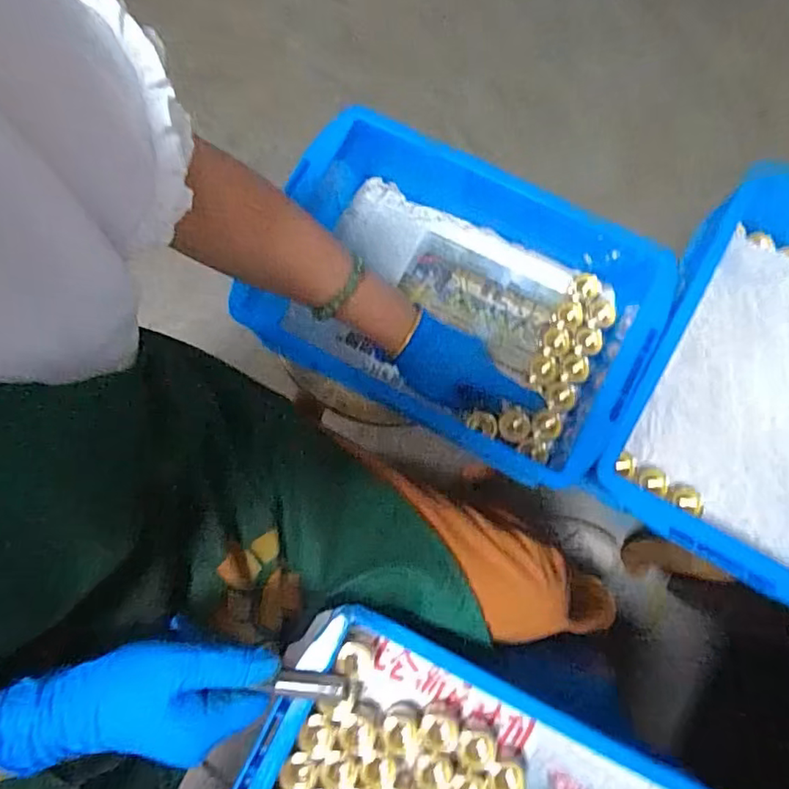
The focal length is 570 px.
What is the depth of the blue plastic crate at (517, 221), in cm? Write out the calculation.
Edges: (284, 184), (641, 364)
Actual size ≈ 40.8 cm
Size in pixels = √((641 − 284)² + (364 − 184)²) = 400 px
Depth = focal length × actual size / size in pixels = 570 × 40.8 / 400 = 58.1 cm
